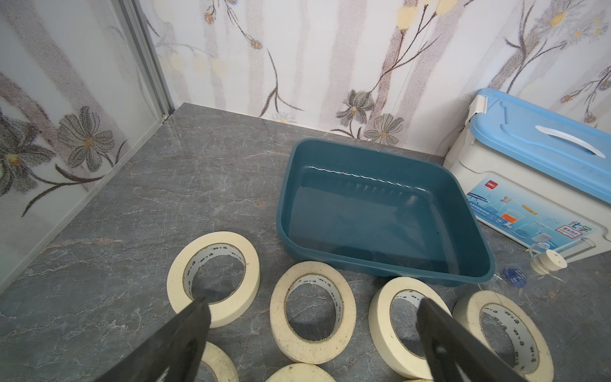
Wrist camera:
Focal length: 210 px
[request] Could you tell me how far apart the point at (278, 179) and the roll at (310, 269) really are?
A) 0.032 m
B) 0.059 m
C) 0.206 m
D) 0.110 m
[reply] C)
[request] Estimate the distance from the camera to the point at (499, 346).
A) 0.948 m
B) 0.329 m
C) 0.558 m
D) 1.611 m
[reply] B)
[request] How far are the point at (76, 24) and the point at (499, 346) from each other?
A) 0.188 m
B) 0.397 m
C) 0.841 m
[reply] C)
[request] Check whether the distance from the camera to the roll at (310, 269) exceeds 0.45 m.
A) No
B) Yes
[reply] A)
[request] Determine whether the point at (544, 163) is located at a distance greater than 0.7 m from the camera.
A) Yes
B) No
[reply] B)
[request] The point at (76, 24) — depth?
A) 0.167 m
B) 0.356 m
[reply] B)
